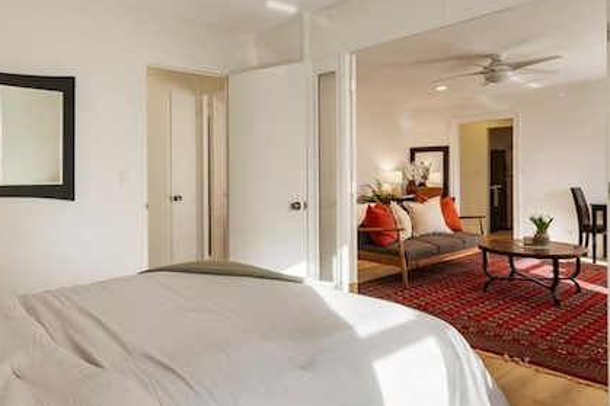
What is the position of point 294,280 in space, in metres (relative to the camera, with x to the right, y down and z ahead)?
(-0.05, 0.35, 2.09)

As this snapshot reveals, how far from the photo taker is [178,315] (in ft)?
5.31

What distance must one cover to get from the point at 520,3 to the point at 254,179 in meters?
2.22

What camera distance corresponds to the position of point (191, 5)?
10.9ft

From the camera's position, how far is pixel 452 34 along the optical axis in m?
4.11

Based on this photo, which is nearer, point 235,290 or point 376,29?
point 235,290

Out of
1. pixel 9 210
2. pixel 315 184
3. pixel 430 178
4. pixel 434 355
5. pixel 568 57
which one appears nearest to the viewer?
pixel 434 355

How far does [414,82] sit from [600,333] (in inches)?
145

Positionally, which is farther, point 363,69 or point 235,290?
point 363,69

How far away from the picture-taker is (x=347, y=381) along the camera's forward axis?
49.0 inches

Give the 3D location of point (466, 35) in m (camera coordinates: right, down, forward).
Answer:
(1.41, -1.49, 4.17)

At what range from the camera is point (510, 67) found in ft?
16.2

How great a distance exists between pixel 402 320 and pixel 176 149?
373 centimetres

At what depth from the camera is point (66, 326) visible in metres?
1.48

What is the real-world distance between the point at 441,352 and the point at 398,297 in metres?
2.84

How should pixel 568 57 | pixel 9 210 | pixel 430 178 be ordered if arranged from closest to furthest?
pixel 9 210
pixel 568 57
pixel 430 178

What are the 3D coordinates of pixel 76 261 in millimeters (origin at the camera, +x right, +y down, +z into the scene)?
(-1581, 401, 3058)

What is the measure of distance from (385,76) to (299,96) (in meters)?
2.41

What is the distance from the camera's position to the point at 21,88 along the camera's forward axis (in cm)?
276

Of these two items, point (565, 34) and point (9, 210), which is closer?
point (9, 210)

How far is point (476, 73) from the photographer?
515 cm

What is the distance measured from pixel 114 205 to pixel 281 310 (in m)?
2.09

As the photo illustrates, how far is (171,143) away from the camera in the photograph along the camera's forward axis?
4.73m
